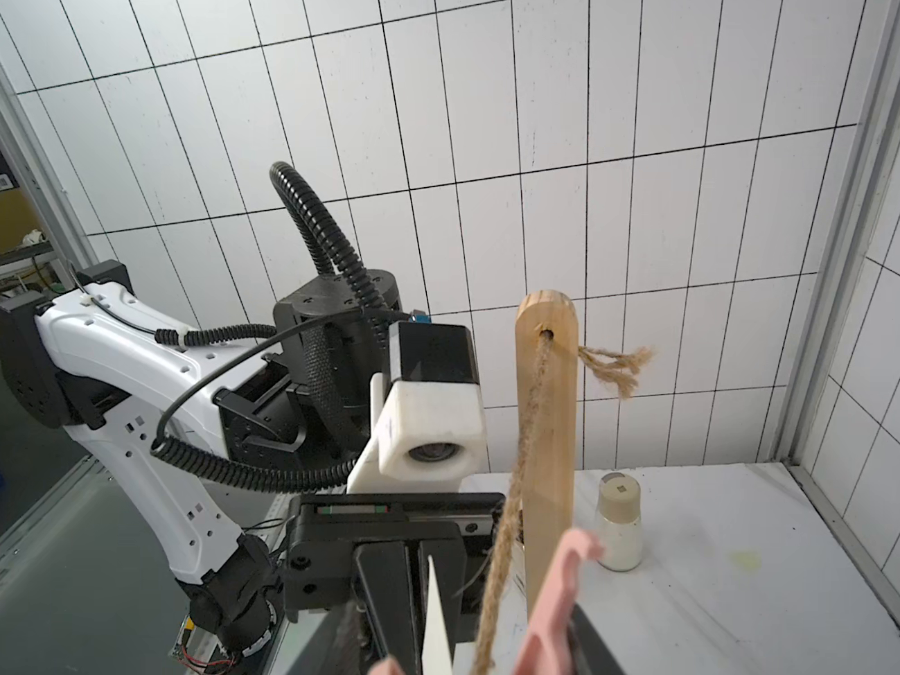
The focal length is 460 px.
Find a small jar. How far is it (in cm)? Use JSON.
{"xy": [621, 491], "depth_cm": 56.0}
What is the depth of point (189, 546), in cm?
47.6
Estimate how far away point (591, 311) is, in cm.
66.5
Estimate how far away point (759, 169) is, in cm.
56.2
